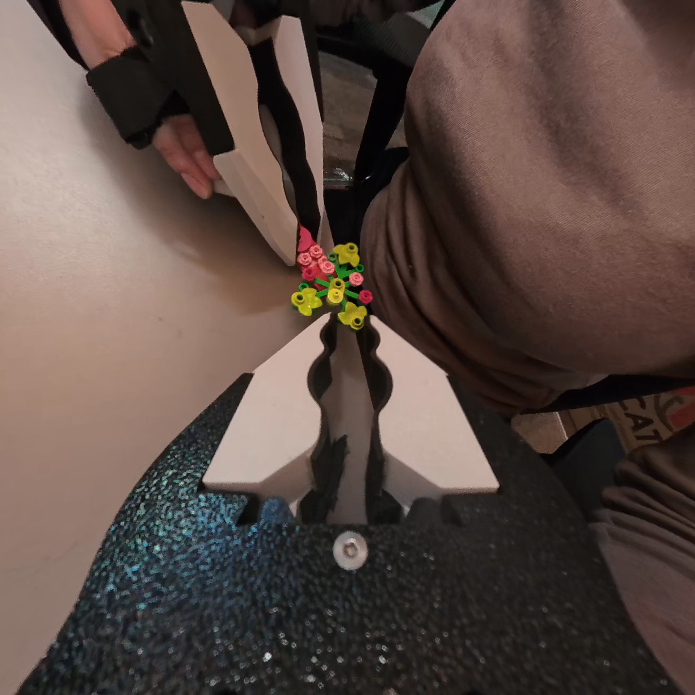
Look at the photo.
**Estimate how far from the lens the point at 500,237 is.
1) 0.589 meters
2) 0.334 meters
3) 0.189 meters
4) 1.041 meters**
3) 0.189 meters

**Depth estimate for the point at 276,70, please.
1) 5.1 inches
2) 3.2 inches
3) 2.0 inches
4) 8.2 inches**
1) 5.1 inches

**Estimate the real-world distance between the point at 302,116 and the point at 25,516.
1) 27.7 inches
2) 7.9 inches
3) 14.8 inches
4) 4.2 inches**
2) 7.9 inches

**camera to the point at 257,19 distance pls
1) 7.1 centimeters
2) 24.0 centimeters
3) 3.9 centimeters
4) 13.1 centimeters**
4) 13.1 centimeters

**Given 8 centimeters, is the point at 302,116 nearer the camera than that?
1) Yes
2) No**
2) No

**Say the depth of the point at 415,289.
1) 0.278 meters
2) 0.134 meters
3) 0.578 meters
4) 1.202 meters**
1) 0.278 meters

